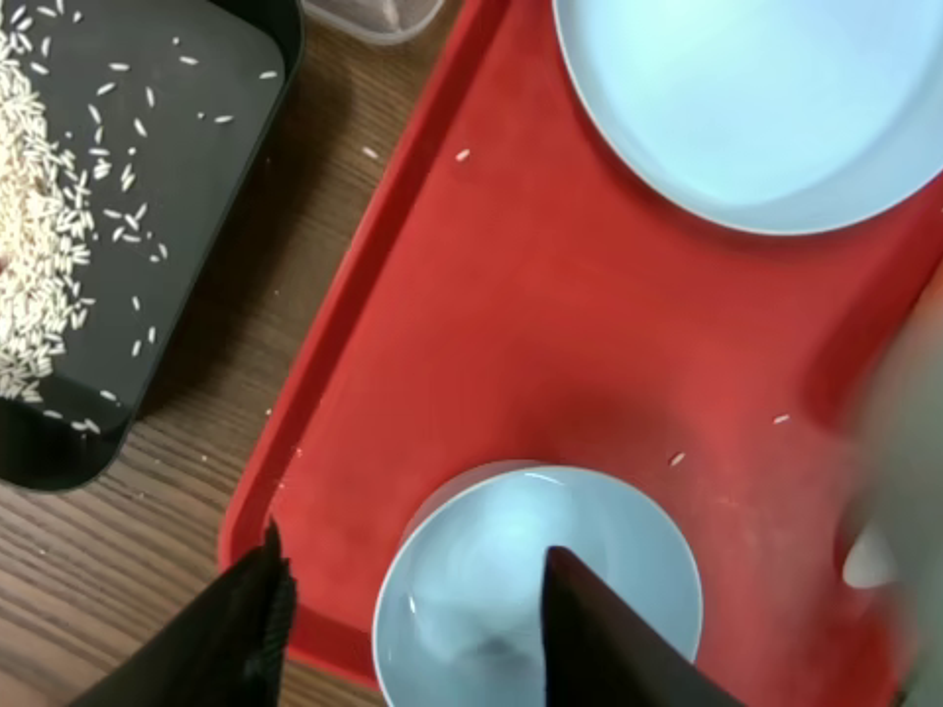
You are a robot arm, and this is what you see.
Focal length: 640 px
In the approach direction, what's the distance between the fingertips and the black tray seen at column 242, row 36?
186 millimetres
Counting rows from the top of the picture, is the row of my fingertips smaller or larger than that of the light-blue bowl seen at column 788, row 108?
larger
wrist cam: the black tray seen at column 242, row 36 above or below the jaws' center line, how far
up 75 millimetres
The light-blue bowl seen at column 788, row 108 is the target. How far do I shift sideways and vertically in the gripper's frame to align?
right 149 millimetres, then up 50 millimetres
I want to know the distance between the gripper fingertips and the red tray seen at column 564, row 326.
179 millimetres
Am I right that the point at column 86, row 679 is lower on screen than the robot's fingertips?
yep
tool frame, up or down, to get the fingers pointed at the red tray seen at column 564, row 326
down
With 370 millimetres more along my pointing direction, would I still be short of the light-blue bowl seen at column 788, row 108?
nope
